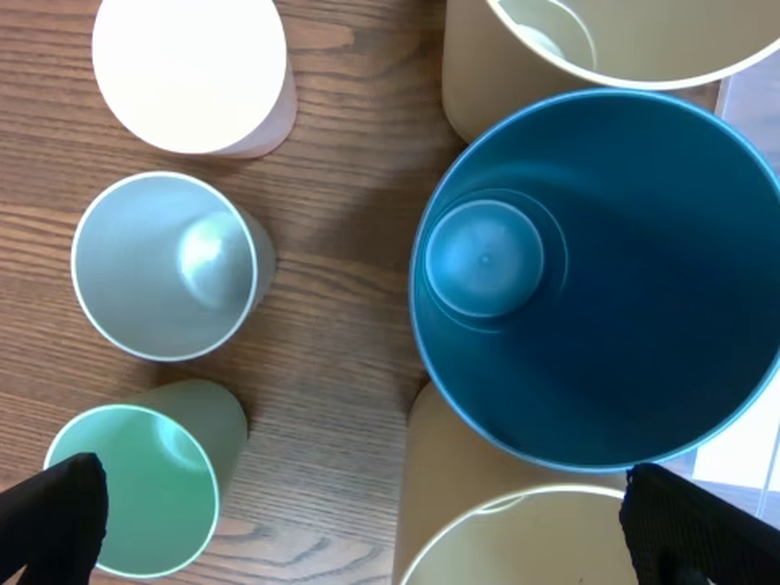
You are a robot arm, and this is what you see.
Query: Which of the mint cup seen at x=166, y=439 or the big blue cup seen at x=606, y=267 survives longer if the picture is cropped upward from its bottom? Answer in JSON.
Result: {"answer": "the big blue cup"}
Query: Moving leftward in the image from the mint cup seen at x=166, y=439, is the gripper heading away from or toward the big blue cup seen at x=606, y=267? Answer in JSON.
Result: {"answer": "away from"}
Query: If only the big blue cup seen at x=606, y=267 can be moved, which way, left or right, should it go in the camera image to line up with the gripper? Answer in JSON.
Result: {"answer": "left"}
